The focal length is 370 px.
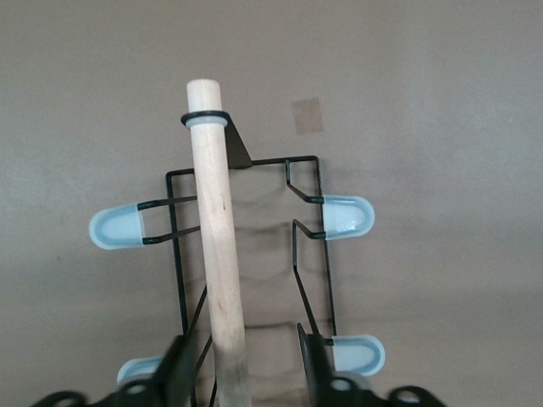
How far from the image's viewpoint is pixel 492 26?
0.321 m

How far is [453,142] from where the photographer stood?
0.319m

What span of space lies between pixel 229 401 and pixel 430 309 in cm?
23.3

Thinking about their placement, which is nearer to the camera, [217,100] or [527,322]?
[217,100]

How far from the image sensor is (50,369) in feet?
1.050

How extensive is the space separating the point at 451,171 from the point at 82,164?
0.321 meters

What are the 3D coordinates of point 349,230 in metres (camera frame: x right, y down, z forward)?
(0.037, 0.013, 0.174)

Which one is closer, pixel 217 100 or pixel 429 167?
pixel 217 100

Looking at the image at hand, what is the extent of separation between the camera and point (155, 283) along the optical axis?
0.320 meters

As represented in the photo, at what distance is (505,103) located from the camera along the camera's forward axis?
319 mm

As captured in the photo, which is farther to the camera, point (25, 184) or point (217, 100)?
point (25, 184)

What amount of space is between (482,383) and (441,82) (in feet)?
0.869

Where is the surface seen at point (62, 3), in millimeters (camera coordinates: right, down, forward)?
(-183, -175, 325)

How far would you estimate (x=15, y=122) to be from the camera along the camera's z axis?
324mm

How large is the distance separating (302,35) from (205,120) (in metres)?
0.222

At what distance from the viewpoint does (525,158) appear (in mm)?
318

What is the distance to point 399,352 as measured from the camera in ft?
1.039

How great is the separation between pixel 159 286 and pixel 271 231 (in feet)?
0.357

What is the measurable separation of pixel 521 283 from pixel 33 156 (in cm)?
44.1

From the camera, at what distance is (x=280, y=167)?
0.321 meters

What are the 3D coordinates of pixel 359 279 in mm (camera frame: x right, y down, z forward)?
(76, 66, 318)
